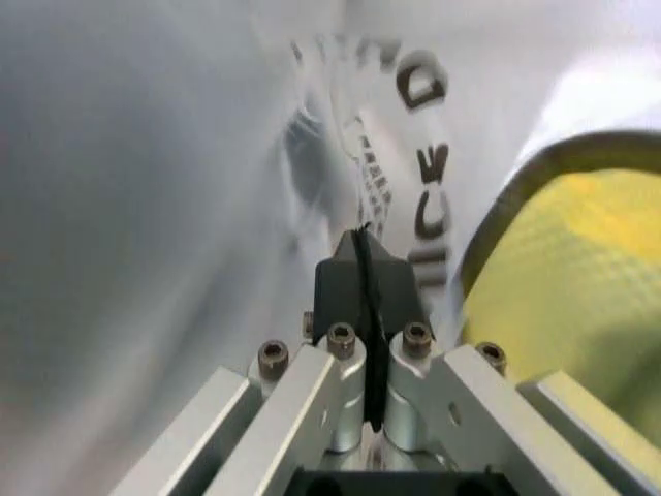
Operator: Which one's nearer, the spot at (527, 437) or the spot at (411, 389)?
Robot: the spot at (527, 437)
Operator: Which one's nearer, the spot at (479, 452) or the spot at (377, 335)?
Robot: the spot at (479, 452)
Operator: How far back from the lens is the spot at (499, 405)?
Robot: 6.6cm
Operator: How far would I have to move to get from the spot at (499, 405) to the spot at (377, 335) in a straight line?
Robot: 3.8cm
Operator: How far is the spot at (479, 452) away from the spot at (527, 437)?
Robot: 1.1cm
